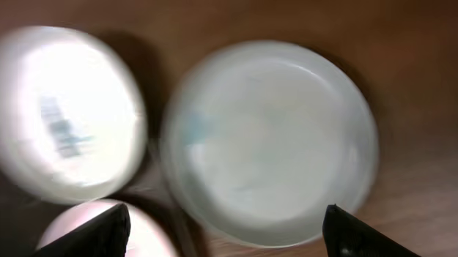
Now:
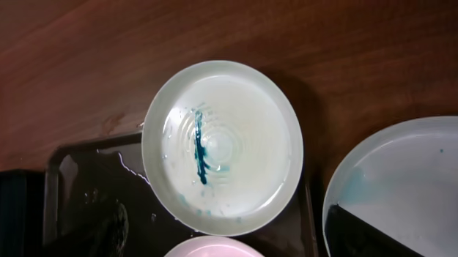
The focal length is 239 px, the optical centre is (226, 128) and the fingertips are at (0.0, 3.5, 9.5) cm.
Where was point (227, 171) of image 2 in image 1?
[85, 140]
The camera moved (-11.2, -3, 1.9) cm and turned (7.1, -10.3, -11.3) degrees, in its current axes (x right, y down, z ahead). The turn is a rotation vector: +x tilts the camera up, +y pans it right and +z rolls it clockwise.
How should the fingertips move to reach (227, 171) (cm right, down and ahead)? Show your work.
In image 1: (85, 140)
Lens distortion: small
Without the rotation = (85, 140) rotated by (-7.1, 10.3, 11.3) degrees = (135, 146)
Shift in x = 135 - 227 = -92 px
Pixels from centre = 135 - 226 = -91 px
Depth = (focal length · move right - pixels from centre · move ahead) / shift = (239 · (-11.2) - (-91) · 1.9) / (-92) = (-2676.8 - (-172.9)) / (-92) = -2503.9 / (-92) = 27.2 cm
Right of the camera = (x - centre x) · depth / focal length = (227 - 226) · 27.2 / 239 = 0.1 cm
Down from the camera = (y - centre y) · depth / focal length = (171 - 128) · 27.2 / 239 = 4.9 cm
From the fingertips = (right, down, depth) - fingertips = (0.1, 4.9, 27.2) - (0.0, 3.5, 9.5) = (0.1, 1.4, 17.7) cm
Between the fingers? no
